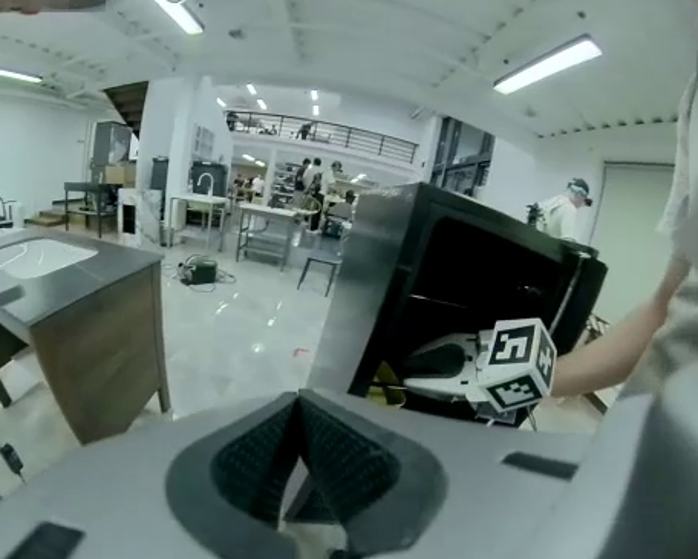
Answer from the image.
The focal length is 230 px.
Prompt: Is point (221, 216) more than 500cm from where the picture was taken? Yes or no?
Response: No.

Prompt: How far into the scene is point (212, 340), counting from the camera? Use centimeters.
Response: About 140.0cm from the camera.

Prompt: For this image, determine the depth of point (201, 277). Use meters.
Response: I'd estimate 2.111m.

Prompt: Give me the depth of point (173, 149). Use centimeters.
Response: It's roughly 250.5cm from the lens.

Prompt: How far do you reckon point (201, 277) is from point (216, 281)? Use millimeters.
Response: That's roughly 192mm.

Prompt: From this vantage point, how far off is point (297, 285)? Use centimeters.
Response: Estimated at 272.8cm.

